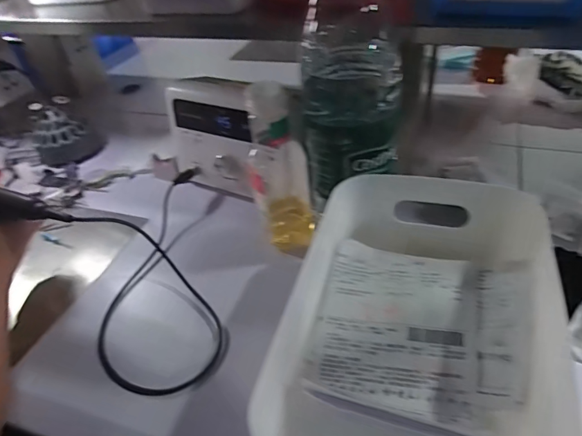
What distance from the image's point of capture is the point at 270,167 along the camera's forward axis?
21.33 inches

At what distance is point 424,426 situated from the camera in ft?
1.054

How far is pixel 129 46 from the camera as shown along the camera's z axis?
1.198 m

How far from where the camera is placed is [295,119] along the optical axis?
0.433 meters

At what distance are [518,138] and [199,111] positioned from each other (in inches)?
19.84

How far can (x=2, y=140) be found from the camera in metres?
0.840

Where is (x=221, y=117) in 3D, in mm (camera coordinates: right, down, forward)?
(-91, -133, 556)

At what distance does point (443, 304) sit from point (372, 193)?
137 millimetres

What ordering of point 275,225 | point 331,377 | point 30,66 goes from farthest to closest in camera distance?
point 30,66 > point 275,225 > point 331,377

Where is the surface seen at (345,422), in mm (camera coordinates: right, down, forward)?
(47, 174, 330)

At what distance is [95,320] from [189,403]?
165 mm

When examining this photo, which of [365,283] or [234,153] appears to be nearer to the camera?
[365,283]

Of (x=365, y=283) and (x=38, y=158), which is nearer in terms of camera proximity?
(x=365, y=283)

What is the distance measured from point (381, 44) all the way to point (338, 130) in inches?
3.36

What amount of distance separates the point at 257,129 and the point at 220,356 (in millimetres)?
244

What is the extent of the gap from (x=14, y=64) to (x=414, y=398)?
94.3 centimetres

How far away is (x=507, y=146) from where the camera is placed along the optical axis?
0.637m

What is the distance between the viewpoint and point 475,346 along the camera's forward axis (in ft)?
1.172

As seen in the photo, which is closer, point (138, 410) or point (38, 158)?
point (138, 410)

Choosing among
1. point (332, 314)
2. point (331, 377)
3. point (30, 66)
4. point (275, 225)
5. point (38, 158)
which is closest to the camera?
point (331, 377)

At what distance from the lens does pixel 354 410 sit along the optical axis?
13.11 inches

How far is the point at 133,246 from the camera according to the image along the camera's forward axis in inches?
21.97

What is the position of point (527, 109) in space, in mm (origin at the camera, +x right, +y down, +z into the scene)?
(429, -195, 721)
